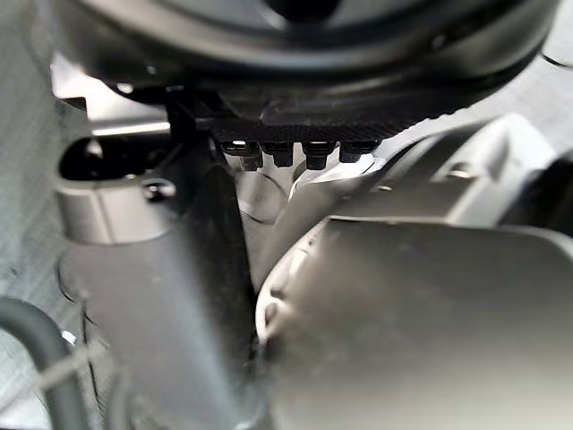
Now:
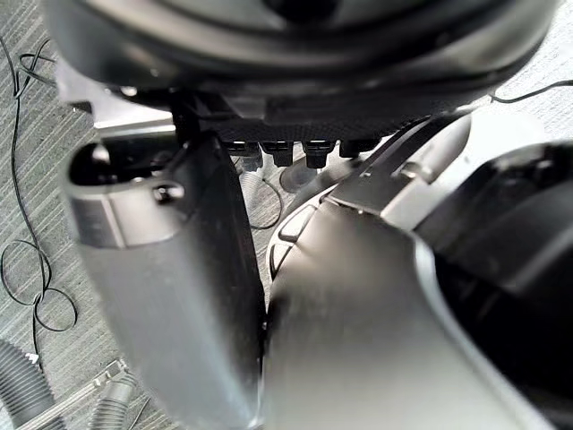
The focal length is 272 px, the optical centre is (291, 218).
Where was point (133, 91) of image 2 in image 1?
moved
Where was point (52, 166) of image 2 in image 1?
hidden
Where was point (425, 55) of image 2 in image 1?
on the gripper
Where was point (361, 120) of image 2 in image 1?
on the gripper
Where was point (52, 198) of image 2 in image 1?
hidden
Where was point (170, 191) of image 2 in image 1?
moved
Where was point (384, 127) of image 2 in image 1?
on the gripper
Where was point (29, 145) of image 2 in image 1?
hidden
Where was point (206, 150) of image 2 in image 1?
on the gripper
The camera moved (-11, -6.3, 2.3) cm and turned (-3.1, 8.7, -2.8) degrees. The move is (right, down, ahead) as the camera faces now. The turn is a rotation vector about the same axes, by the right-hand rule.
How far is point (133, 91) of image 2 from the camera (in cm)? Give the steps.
Same point in image 1: it moved, so can't triangulate
Depth ≈ 4.8 cm
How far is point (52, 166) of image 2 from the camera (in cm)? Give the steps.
Same point in image 1: hidden, so can't triangulate
Depth ≈ 65.2 cm
